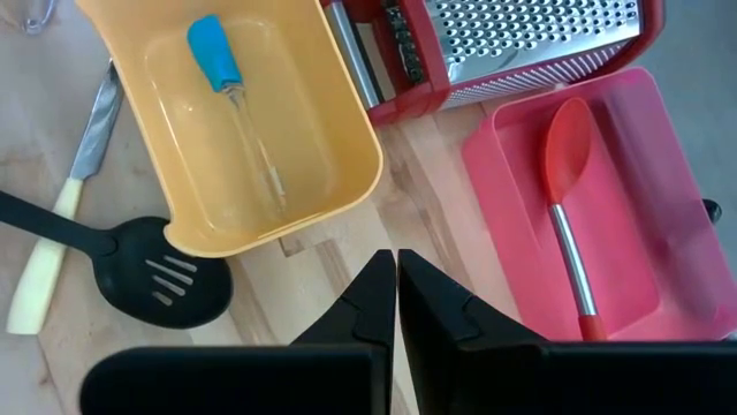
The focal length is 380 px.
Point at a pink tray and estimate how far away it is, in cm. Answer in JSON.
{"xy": [663, 287], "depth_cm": 39.0}
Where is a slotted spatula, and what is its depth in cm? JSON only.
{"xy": [167, 287], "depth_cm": 27.4}
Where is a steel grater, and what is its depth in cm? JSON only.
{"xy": [472, 51], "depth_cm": 27.6}
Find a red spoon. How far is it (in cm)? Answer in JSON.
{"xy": [567, 149], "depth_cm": 36.7}
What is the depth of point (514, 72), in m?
0.290
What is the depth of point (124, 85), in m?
0.232
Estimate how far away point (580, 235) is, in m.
0.379
